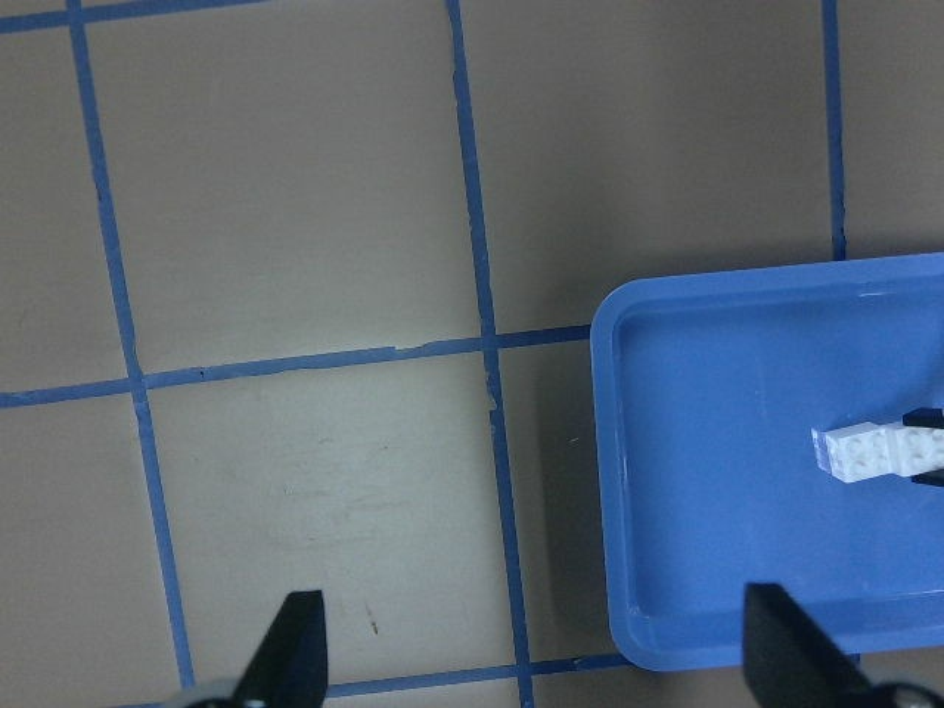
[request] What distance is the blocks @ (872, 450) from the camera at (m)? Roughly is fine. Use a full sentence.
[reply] Relative to the camera, the blocks @ (872, 450) sit at a depth of 0.45 metres.
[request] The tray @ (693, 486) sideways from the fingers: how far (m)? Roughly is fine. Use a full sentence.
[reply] Compared with the fingertips, the tray @ (693, 486) sits off to the side by 0.14 metres right.
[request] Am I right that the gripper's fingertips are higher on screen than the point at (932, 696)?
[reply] Yes.
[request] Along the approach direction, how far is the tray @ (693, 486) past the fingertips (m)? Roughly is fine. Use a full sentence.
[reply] The forward offset of the tray @ (693, 486) from the gripper's fingertips along the gripper's axis is 0.31 metres.
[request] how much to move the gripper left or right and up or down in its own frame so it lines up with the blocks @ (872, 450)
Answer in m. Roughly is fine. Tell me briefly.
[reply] The gripper should go 0.25 metres right and 0.04 metres down.
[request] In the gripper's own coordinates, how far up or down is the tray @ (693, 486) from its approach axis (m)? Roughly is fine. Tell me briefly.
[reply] It's 0.07 metres down in the gripper's frame.
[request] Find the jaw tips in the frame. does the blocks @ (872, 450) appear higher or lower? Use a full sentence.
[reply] In the frame, the blocks @ (872, 450) appears higher than the jaw tips.
